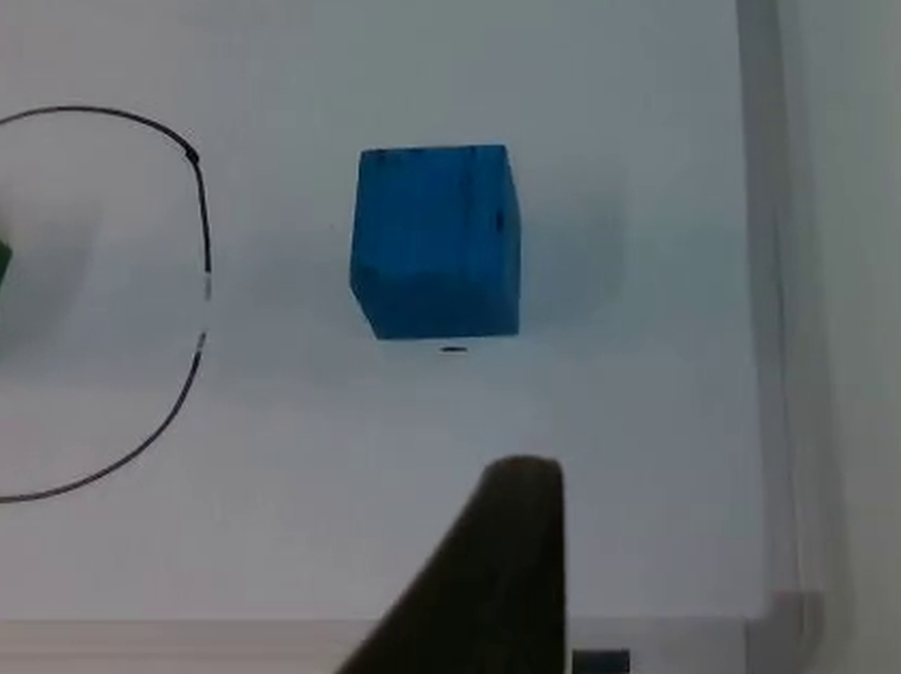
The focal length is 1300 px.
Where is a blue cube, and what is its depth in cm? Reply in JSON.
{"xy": [438, 220], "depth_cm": 41.0}
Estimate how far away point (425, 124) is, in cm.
49.2
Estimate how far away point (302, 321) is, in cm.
45.3
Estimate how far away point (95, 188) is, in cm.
48.6
